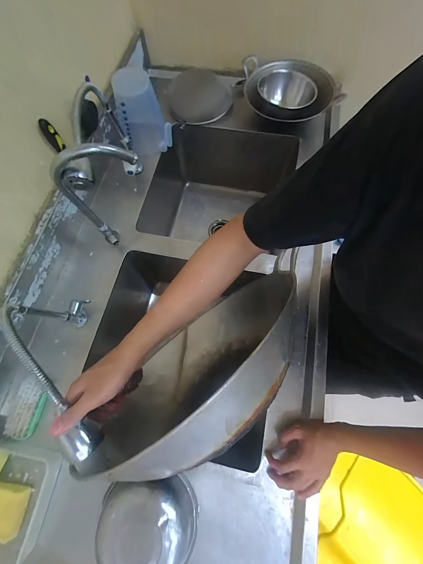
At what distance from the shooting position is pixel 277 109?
0.665m

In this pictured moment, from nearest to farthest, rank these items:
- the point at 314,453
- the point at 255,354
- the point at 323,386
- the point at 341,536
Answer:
1. the point at 255,354
2. the point at 314,453
3. the point at 323,386
4. the point at 341,536

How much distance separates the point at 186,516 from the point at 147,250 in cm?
60.7

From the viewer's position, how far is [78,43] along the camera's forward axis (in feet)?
3.115

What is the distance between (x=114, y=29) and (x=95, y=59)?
0.696ft

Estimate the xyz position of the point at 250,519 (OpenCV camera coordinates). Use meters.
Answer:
(0.079, 0.486, 0.452)

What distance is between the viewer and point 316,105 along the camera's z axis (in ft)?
2.165

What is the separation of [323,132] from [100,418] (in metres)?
0.923

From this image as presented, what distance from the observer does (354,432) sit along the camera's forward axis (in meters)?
0.420

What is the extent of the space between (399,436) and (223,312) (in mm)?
479

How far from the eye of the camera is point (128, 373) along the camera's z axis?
0.313 metres

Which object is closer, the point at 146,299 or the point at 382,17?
the point at 382,17

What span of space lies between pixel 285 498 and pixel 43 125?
96.2 centimetres

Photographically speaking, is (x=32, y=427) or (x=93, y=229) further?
(x=93, y=229)

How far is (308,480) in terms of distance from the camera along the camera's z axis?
1.409 ft

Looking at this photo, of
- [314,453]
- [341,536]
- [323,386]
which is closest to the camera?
[314,453]

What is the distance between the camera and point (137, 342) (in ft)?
1.050

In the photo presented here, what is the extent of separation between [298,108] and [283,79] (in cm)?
15.6

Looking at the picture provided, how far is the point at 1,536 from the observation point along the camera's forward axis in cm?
42.9

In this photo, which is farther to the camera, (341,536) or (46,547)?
(341,536)

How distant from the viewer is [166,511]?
418 millimetres

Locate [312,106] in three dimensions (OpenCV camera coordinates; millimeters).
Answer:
(303, -526, 662)

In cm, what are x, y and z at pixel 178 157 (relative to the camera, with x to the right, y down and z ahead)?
(-14.5, -54.3, 96.5)
